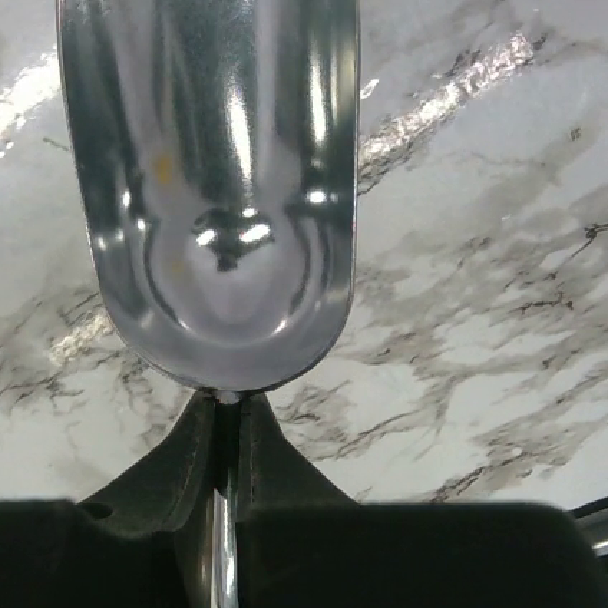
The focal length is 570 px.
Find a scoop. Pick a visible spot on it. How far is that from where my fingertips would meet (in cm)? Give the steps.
Where the fingertips would meet: pixel (233, 407), depth ≈ 14.9 cm
Scoop: pixel (212, 93), depth ≈ 11.4 cm
Forward = object depth - fingertip depth = 11.4 - 14.9 = -3.5 cm
Right of the fingertips ≈ -0.3 cm
Down from the fingertips ≈ -6.8 cm
Straight-line distance = sqrt(forward^2 + right^2 + down^2) = sqrt((-3.5)^2 + (-0.3)^2 + (-6.8)^2) = 7.7 cm
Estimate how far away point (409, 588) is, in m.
0.03
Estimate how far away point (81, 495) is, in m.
0.26
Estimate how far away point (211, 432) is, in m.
0.11
